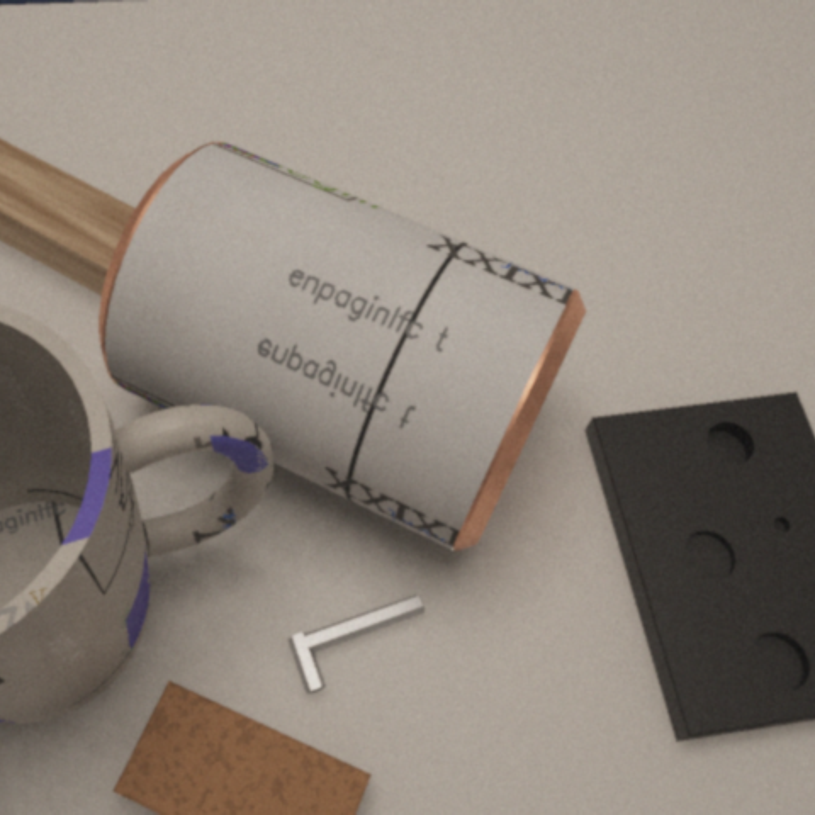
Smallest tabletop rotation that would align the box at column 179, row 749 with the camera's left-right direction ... 22°
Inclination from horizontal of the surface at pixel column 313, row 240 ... 3°
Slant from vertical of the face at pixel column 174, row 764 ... 90°
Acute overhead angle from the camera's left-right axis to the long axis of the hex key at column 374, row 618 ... 22°
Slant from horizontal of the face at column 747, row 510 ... 0°
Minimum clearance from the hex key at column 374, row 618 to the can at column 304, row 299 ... 0.02 m
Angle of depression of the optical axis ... 62°
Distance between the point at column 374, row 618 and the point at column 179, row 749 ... 0.06 m
